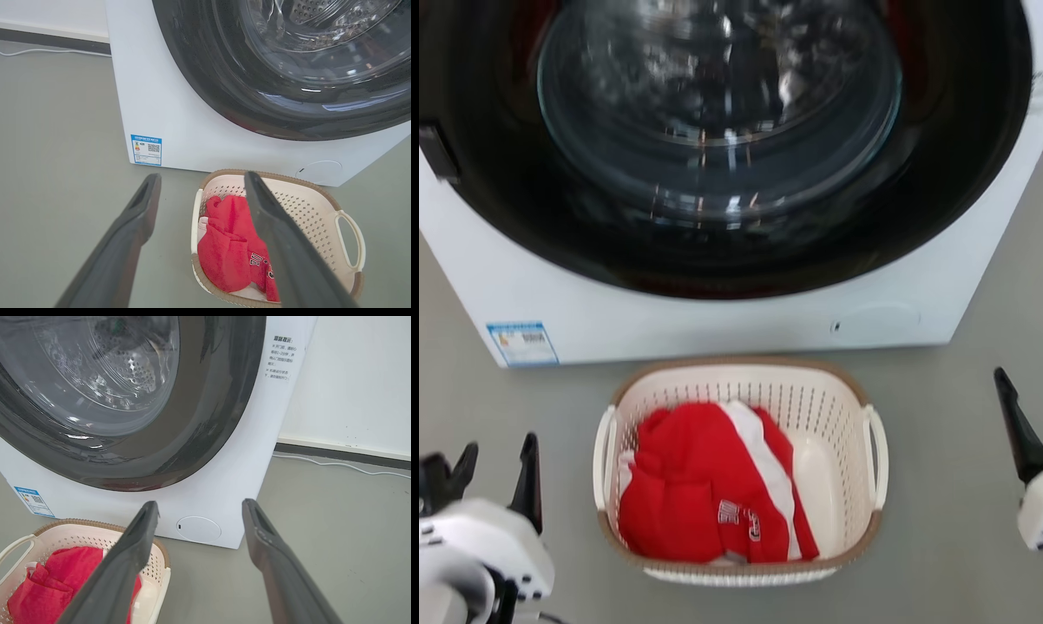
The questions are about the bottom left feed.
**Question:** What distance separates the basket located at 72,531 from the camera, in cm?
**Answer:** I'd estimate 42.8 centimeters.

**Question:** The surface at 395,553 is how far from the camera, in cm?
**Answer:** I'd say 55.6 centimeters.

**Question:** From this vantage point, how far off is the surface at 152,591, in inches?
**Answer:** The depth is 17.4 inches.

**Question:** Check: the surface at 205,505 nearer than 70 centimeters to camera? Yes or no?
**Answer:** yes

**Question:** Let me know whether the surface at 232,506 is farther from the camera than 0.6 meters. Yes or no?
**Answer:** no

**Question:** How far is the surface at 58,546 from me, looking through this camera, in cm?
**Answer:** I'd estimate 42.8 centimeters.

